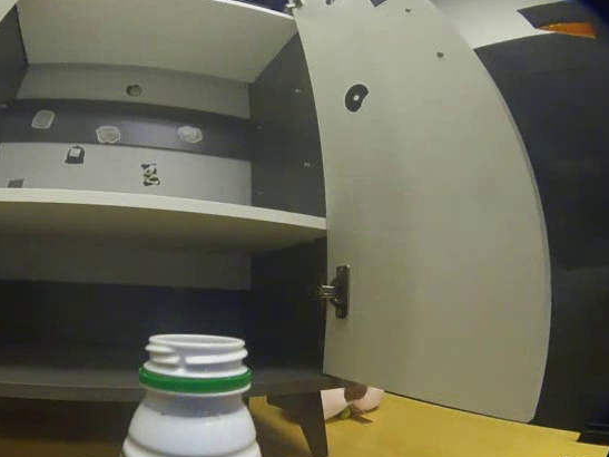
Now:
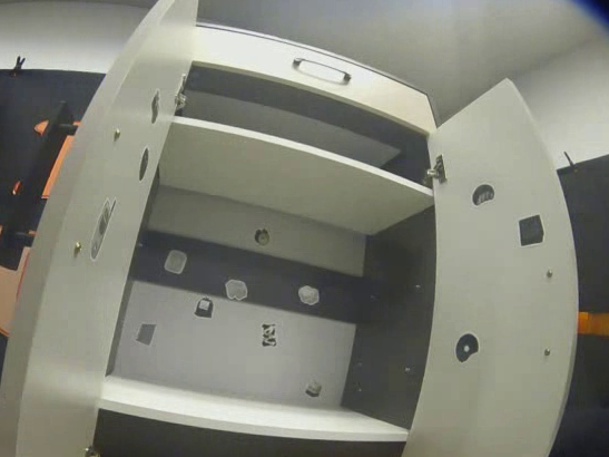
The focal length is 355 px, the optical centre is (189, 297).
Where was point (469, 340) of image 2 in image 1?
[357, 89]
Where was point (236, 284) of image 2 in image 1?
[108, 129]
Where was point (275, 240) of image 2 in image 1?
[148, 92]
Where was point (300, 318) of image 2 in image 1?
[183, 156]
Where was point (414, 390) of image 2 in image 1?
[318, 173]
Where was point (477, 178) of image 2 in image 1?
out of view
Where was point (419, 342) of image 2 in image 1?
[311, 133]
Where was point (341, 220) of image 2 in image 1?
[214, 67]
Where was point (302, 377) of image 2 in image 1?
hidden
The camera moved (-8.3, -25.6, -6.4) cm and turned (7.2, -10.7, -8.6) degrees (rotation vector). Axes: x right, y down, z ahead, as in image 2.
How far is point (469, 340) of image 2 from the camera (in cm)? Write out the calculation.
Match in image 1: (357, 89)
Lens distortion: too large to triangulate
Estimated depth: about 36.0 cm
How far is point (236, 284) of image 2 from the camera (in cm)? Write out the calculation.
Match in image 1: (108, 129)
Lens distortion: too large to triangulate
Estimated depth: about 70.9 cm
